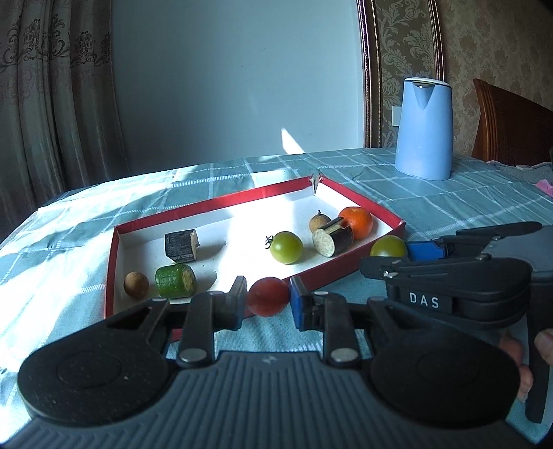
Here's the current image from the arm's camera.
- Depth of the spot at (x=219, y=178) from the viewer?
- 53.9 centimetres.
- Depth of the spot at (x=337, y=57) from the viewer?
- 96.1 centimetres.
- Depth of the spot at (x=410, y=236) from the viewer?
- 30.1 centimetres.
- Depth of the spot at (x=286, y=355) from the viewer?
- 6.1 centimetres.
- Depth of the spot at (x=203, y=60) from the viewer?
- 102.3 centimetres.
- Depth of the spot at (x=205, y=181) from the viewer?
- 53.9 centimetres.
